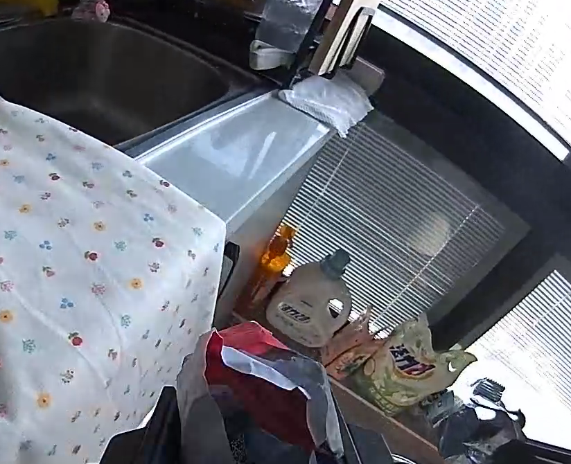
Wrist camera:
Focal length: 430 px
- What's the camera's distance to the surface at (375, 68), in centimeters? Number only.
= 68.2
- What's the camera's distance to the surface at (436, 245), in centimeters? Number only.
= 84.0
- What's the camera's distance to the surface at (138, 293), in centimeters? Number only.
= 23.0
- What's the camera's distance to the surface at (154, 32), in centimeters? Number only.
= 55.3
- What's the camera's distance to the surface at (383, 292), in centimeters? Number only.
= 93.7
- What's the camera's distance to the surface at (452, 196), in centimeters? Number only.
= 77.7
